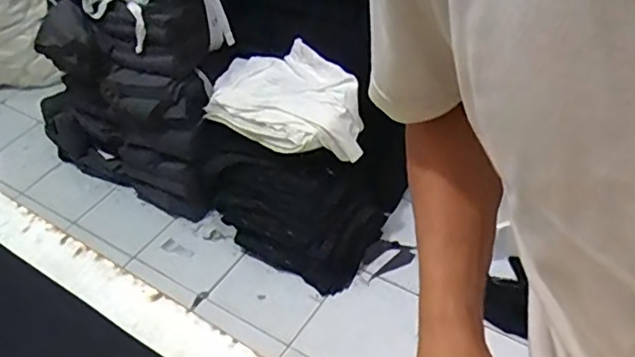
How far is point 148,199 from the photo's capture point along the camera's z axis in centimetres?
200.4

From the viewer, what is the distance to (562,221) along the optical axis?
0.980 ft

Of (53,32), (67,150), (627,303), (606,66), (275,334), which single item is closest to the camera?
(606,66)

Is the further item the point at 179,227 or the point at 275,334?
the point at 179,227

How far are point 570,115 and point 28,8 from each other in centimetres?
263.9

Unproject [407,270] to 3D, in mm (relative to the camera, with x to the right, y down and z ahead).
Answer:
(248, 252, 1656)

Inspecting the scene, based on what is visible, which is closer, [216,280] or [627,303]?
[627,303]

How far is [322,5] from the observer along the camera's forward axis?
5.656 feet

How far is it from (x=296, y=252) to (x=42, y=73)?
5.028ft

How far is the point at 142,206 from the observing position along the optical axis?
6.461 feet

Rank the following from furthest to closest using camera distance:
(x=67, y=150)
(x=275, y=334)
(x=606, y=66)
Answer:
(x=67, y=150)
(x=275, y=334)
(x=606, y=66)

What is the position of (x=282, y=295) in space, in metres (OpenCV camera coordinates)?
(-0.093, 0.315, 1.630)

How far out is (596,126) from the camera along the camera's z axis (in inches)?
10.25

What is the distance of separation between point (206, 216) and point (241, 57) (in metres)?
0.493

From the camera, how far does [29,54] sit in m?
2.524

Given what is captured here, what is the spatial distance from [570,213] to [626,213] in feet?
0.095

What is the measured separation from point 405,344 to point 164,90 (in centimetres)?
93.2

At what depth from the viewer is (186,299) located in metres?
1.689

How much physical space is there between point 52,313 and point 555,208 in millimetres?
505

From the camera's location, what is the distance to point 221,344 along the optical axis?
623 millimetres

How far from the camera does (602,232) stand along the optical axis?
281 mm

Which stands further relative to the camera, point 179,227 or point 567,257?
point 179,227

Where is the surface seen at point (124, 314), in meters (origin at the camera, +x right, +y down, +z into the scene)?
(-0.210, 0.148, 0.657)
